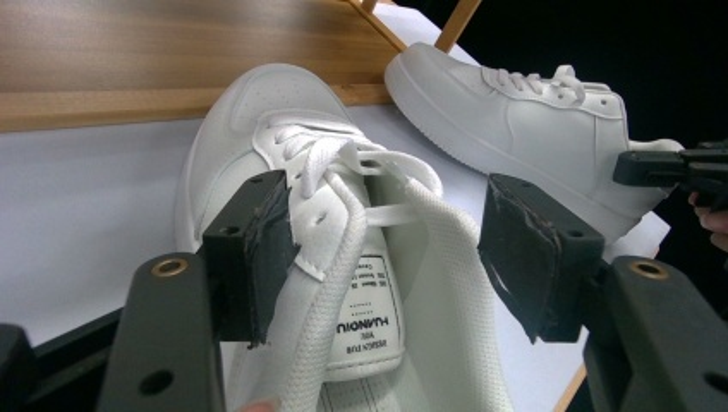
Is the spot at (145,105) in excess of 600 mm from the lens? no
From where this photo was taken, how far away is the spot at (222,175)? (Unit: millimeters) ~164 mm
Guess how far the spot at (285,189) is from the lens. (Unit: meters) ~0.101 m
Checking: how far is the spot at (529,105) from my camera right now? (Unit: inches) ~12.1 in
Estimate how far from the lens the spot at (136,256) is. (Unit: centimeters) ~17.6 cm
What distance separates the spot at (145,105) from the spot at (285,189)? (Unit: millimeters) ~181 mm
